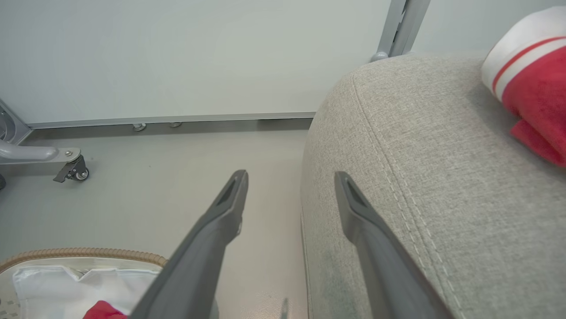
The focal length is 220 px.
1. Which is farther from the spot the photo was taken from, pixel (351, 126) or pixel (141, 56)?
pixel (141, 56)
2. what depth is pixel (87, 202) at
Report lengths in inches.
19.8
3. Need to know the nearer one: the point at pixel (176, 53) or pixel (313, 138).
pixel (313, 138)
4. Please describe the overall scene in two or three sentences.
A grey upholstered piece of furniture occupies the right side of the view, with a red and white fabric item on top of it. At the lower left is a basket with a white lining and something red inside, while two dark gripper fingers extend from the bottom edge. Behind them are a plain grey floor, a pale panel and a caster wheel.
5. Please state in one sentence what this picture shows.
The picture shows two dark gripper fingers near a grey upholstered piece of furniture with a red and white fabric item resting on it, and a lined basket at the lower left.
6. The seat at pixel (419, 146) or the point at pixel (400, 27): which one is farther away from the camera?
point at pixel (400, 27)
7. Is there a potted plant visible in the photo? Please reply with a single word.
No
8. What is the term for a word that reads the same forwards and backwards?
A palindrome
